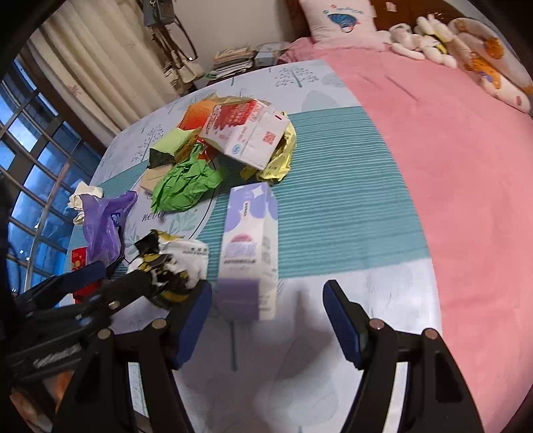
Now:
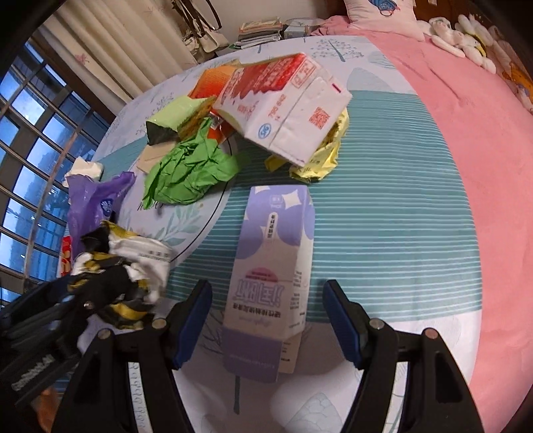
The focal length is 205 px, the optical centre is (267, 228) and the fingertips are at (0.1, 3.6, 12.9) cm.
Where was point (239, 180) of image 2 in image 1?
[223, 187]
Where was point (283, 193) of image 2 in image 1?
[252, 188]
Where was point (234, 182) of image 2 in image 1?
[219, 189]
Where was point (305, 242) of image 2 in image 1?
[270, 220]
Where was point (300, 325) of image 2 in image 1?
[274, 278]
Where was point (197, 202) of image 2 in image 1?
[192, 207]
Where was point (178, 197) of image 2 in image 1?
[178, 204]
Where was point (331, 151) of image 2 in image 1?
[285, 159]
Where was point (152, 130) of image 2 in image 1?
[153, 155]
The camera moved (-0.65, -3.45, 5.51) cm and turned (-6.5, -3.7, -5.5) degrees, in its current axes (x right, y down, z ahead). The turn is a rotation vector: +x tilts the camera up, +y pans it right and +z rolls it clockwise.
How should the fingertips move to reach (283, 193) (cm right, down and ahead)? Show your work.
In image 1: (252, 188)
Lens distortion: small
Without the rotation = (252, 188) rotated by (6.5, 3.7, 5.5) degrees = (270, 163)
Parallax in y = 163 - 193 = -30 px
Pixels from centre = 163 - 228 = -65 px
Depth = (focal length * move down - pixels from centre * move ahead) / parallax = (205 * (-3.45) - (-65) * 5.51) / (-30) = (-707.25 - (-358.15)) / (-30) = -349.1 / (-30) = 11.6 cm
Right of the camera: about 1.0 cm
Down from the camera: about -2.1 cm
Offset = (right, down, depth) - fingertips = (1.0, -2.1, 11.6) - (0.1, 3.6, 12.9) = (0.9, -5.7, -1.3) cm
Is that point where the fingertips would close? no
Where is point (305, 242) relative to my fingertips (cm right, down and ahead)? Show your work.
In image 1: (270, 220)
Lens distortion: small
Without the rotation = (270, 220) rotated by (6.5, 3.7, 5.5) degrees = (285, 197)
Parallax in y = 197 - 242 = -45 px
Pixels from centre = 197 - 228 = -31 px
Depth = (focal length * move down - pixels from centre * move ahead) / parallax = (205 * (-3.45) - (-31) * 5.51) / (-45) = (-707.25 - (-170.81)) / (-45) = -536.44 / (-45) = 11.9 cm
Right of the camera = (x - centre x) * depth / focal length = (305 - 267) * 11.9 / 205 = 2.2 cm
Down from the camera = (y - centre y) * depth / focal length = (242 - 228) * 11.9 / 205 = 0.8 cm
Offset = (right, down, depth) - fingertips = (2.2, 0.8, 11.9) - (0.1, 3.6, 12.9) = (2.1, -2.8, -1.0) cm
Is that point where the fingertips would close? no
